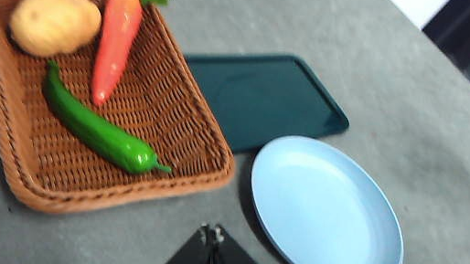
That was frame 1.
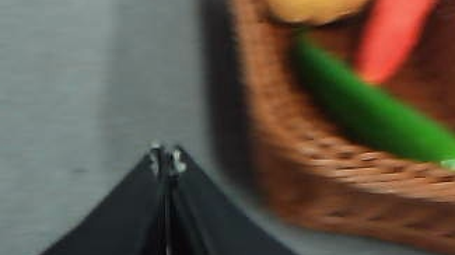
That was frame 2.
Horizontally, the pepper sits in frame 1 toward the left.
